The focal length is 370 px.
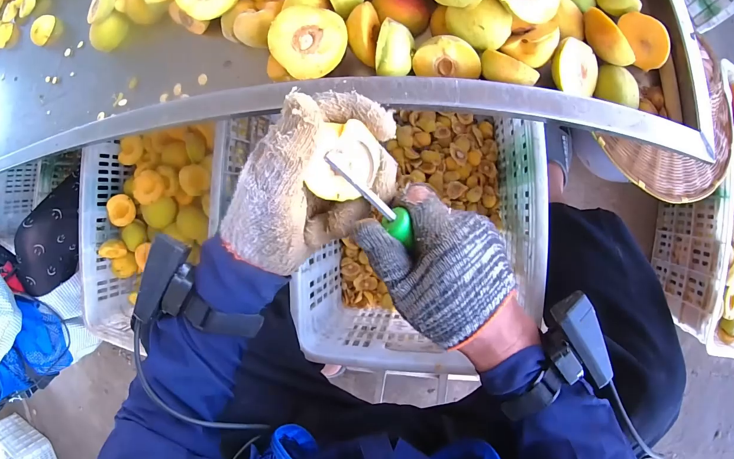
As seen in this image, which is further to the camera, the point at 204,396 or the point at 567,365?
the point at 204,396

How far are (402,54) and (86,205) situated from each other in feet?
2.205

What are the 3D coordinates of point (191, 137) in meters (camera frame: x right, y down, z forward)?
(-0.310, -0.177, 0.595)

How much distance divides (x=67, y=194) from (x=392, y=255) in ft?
2.397

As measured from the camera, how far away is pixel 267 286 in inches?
10.63

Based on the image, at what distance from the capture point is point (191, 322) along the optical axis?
0.258 meters

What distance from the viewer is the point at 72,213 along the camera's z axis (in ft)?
1.907

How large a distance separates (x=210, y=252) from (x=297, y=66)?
182mm

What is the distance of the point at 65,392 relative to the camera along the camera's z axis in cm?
105.5

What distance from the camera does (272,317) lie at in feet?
1.338

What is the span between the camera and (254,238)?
0.741 ft

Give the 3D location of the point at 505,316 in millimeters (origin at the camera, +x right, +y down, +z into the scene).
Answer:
(100, 58, 242)

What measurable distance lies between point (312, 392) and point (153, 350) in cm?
19.2

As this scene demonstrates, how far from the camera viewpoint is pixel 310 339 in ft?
1.734

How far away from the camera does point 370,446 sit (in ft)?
0.910

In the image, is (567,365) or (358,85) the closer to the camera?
(567,365)

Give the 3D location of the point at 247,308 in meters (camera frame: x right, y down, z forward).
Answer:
(-0.093, 0.061, 0.267)

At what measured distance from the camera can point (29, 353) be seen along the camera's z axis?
0.552 m

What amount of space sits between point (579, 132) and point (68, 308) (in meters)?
1.203

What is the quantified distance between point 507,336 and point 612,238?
0.347 meters
